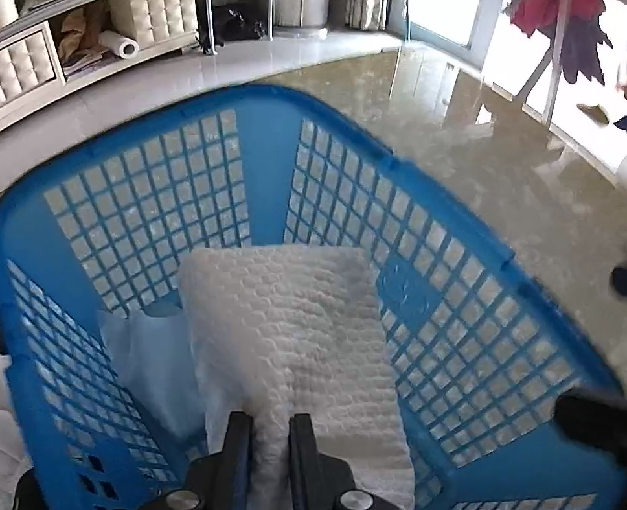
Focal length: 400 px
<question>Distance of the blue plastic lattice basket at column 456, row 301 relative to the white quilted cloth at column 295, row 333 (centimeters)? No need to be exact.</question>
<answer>8</answer>
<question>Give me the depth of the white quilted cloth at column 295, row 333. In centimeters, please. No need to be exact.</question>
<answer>14</answer>
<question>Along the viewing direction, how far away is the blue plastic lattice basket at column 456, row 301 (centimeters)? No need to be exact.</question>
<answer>17</answer>
